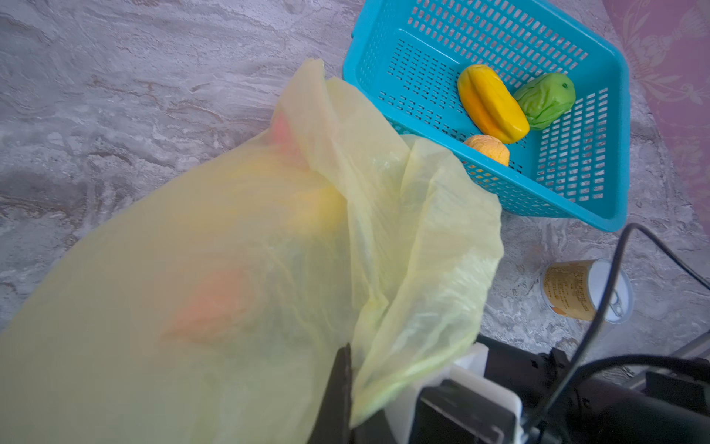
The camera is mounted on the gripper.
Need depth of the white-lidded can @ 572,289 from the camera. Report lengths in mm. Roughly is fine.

Around 323 mm.

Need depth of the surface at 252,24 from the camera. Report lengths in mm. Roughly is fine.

Around 336 mm.

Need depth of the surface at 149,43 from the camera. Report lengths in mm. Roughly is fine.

Around 298 mm.

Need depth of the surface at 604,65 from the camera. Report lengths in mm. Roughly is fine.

Around 348 mm.

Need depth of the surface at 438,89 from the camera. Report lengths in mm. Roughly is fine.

Around 385 mm.

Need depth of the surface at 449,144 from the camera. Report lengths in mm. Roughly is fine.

Around 242 mm.

